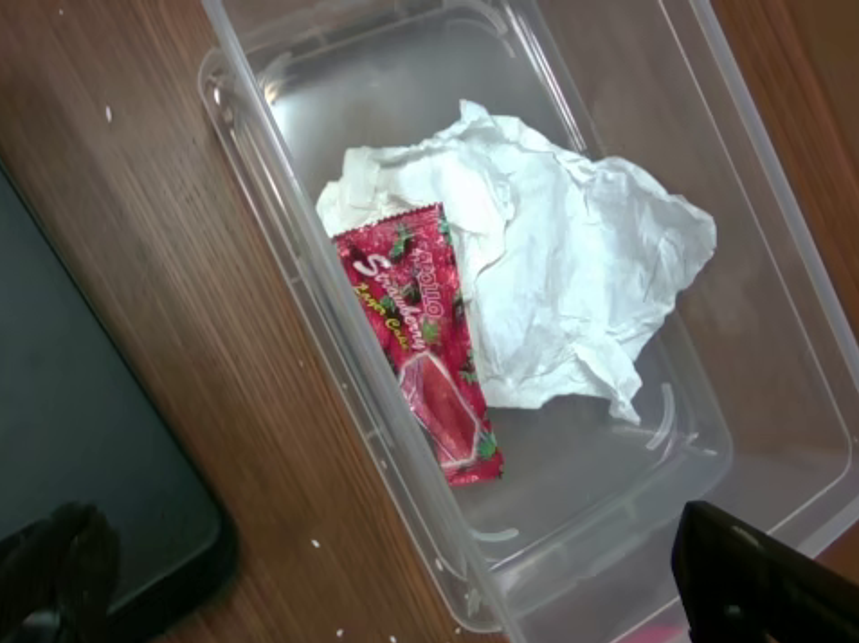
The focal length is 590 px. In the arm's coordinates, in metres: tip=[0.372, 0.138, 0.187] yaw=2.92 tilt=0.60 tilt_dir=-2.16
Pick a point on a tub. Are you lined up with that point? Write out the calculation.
Tub: pixel (825, 397)
Where the gripper would land if lowered vertically: (294, 430)
Gap right in the image ≈ 0.225 m
Gap up in the image ≈ 0.020 m
Image right, in the arm's axes = (cos(yaw), sin(yaw)) = (cos(2.92), sin(2.92)) = (-0.976, 0.220)
Image up, in the arm's axes = (-sin(yaw), cos(yaw)) = (-0.220, -0.976)
Move = gap right × image right + gap up × image up = 0.225 × (-0.976, 0.220) + 0.020 × (-0.220, -0.976) = (-0.224, 0.030) m
Goal = tip + move = (0.372, 0.138) + (-0.224, 0.030) = (0.148, 0.168) m
Length of the move = √((-0.224)² + 0.030²) = 0.226 m
Lined up (within 0.02 m)? 0.226 ≥ 0.02, so no
